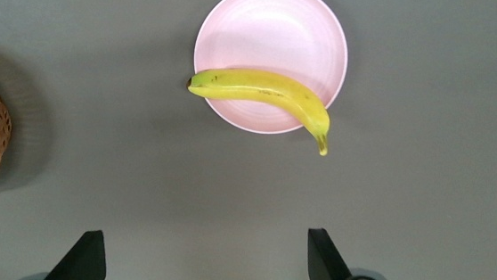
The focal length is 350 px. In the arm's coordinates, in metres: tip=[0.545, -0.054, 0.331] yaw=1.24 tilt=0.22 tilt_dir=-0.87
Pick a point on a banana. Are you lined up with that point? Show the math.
Banana: at (277, 90)
Where the gripper would land: (243, 89)
Error right in the picture ≈ 0.042 m
Error up in the picture ≈ -0.003 m
Picture right, in the arm's axes = (cos(yaw), sin(yaw)) = (cos(1.24), sin(1.24)) = (0.325, 0.946)
Picture up, in the arm's axes = (-sin(yaw), cos(yaw)) = (-0.946, 0.325)
Move = error right × picture right + error up × picture up = 0.042 × (0.325, 0.946) + (-0.003) × (-0.946, 0.325) = (0.016, 0.039) m
Goal = tip + move = (0.545, -0.054) + (0.016, 0.039) = (0.561, -0.015) m
Distance to move = √(0.016² + 0.039²) = 0.042 m
Lined up (within 0.02 m)? 0.042 ≥ 0.02, so no
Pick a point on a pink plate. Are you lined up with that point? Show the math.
Pink plate: at (269, 26)
Where the gripper would land: (243, 89)
Error right in the picture ≈ 0.031 m
Error up in the picture ≈ 0.074 m
Picture right, in the arm's axes = (cos(yaw), sin(yaw)) = (cos(1.24), sin(1.24)) = (0.325, 0.946)
Picture up, in the arm's axes = (-sin(yaw), cos(yaw)) = (-0.946, 0.325)
Move = error right × picture right + error up × picture up = 0.031 × (0.325, 0.946) + 0.074 × (-0.946, 0.325) = (-0.060, 0.053) m
Goal = tip + move = (0.545, -0.054) + (-0.060, 0.053) = (0.485, -0.001) m
Distance to move = √((-0.060)² + 0.053²) = 0.080 m
Lined up (within 0.02 m)? 0.080 ≥ 0.02, so no
